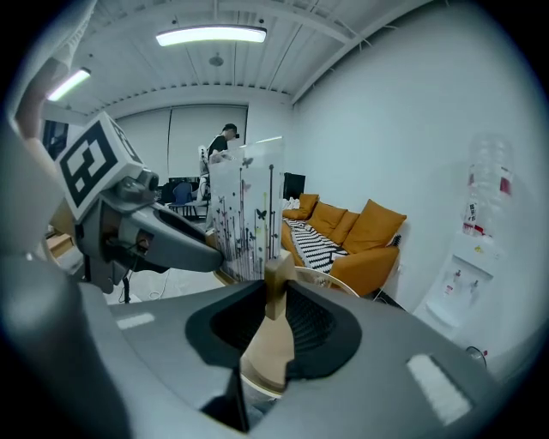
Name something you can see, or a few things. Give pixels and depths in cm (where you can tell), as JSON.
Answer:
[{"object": "water dispenser", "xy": [476, 257]}, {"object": "panel", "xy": [243, 219], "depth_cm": 11.2}]

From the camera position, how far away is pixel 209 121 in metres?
2.185

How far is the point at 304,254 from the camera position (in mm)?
975

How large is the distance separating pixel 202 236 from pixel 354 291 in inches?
36.76

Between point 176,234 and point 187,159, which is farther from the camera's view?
point 187,159

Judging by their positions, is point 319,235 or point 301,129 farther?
point 301,129

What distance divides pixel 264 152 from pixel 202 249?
9.9 cm

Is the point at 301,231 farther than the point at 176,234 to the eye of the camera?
Yes

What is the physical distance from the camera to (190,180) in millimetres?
2438

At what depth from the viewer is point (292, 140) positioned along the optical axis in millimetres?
2493

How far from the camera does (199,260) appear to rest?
103 mm

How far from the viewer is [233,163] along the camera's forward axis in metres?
0.107

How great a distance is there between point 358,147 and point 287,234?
116.4cm

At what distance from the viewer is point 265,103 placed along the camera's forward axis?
2.159m

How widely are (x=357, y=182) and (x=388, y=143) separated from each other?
463mm

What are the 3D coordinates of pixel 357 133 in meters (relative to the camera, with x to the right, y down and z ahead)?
(0.838, -0.862, 1.068)

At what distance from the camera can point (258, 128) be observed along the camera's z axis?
90.72 inches

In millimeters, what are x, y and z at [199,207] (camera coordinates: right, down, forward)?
(-1572, -186, 2437)
